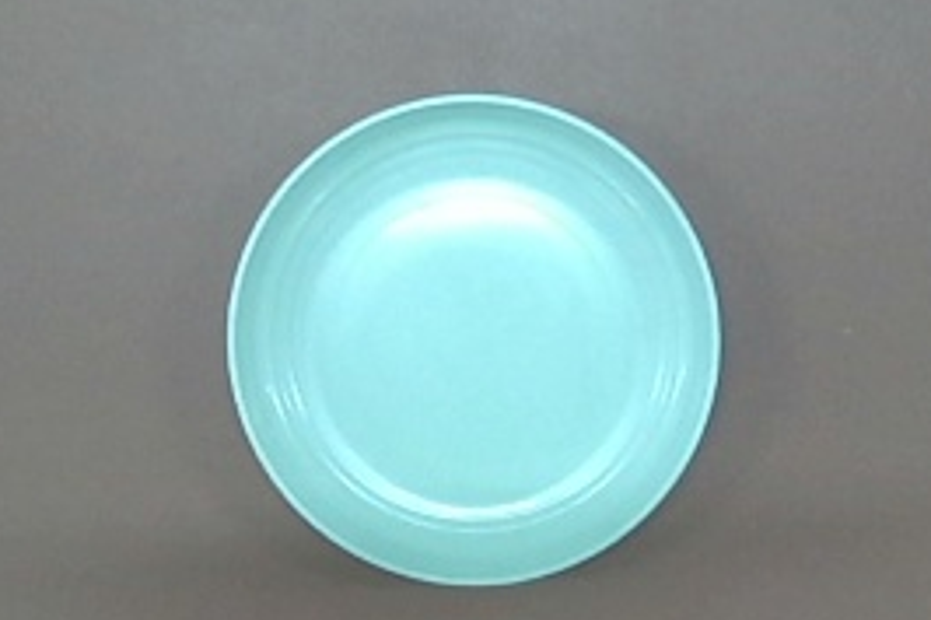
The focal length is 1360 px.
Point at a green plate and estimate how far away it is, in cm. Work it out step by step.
Position in the image: (474, 313)
Edges: (229, 339), (719, 339)
Apparent size = 719 − 229 = 490 px
Real size ≈ 19.7 cm
Distance = focal length × real size / apparent size = 1360 × 19.7 / 490 = 54.7 cm
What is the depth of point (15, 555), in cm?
58.2
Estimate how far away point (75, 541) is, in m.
0.58
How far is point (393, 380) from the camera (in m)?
0.57
